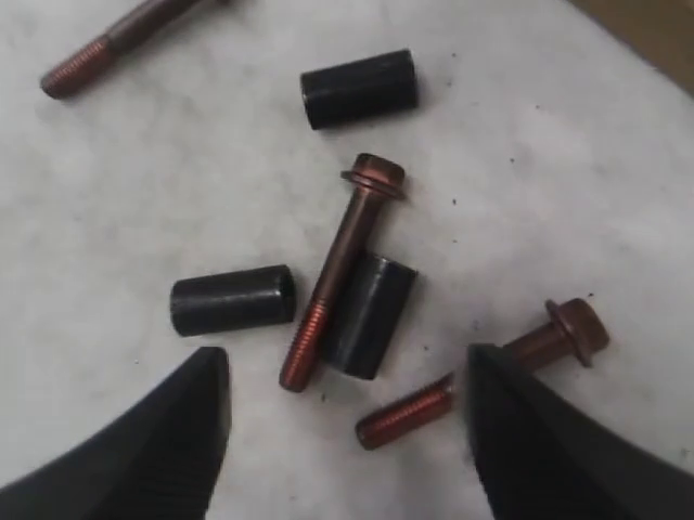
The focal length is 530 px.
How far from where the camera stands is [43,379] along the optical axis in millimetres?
177

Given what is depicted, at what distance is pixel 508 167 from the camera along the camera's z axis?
0.17 m

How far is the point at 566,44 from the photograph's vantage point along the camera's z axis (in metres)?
0.17

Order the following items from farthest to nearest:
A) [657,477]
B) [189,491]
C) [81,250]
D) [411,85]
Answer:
[81,250] → [411,85] → [189,491] → [657,477]

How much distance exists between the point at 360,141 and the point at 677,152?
94mm

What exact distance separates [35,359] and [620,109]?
20.2 cm

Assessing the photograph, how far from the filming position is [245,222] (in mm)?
173

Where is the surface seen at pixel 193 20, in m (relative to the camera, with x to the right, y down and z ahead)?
(-0.053, -0.074, 0.183)

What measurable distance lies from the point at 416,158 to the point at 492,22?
0.163 feet

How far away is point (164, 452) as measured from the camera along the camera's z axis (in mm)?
81

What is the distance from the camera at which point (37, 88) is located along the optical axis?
18.8cm

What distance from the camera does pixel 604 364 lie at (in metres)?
0.16

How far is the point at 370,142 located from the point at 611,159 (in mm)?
73

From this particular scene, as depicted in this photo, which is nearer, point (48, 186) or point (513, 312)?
point (513, 312)

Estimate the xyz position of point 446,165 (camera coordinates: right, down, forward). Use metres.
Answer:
(0.031, -0.022, 0.167)

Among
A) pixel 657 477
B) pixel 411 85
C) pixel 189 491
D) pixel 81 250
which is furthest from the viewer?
pixel 81 250

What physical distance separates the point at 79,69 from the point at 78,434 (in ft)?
0.39

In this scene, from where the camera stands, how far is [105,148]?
182 mm

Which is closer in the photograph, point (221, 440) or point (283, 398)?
point (221, 440)

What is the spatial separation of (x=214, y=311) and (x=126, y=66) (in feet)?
0.30

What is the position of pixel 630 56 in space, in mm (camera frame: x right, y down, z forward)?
(86, -54, 163)

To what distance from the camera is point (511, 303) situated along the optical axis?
0.16 meters

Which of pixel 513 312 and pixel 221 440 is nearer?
pixel 221 440
